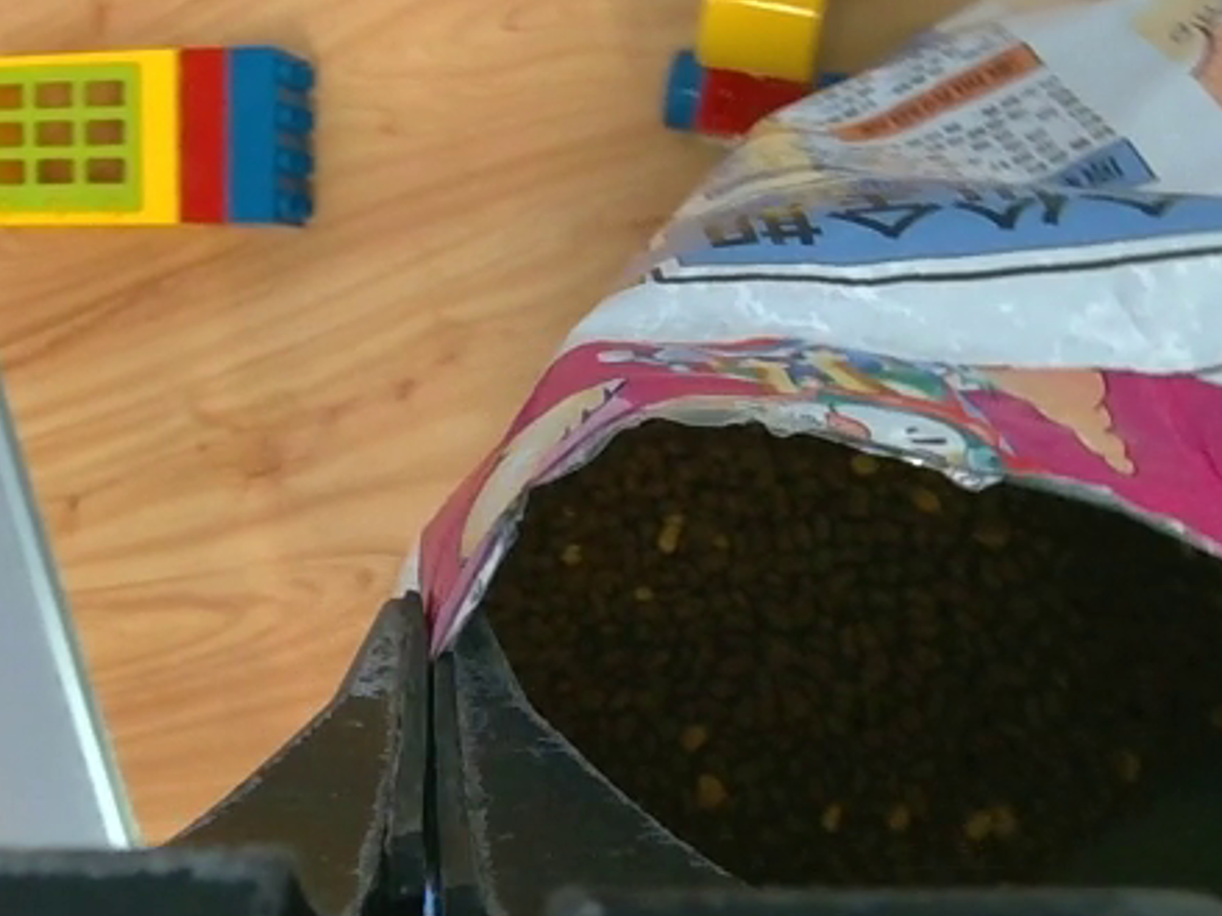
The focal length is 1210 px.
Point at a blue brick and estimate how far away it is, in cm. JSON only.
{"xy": [271, 148], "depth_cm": 43.9}
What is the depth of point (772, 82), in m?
0.37
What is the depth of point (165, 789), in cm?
52.6
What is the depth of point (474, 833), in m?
0.08
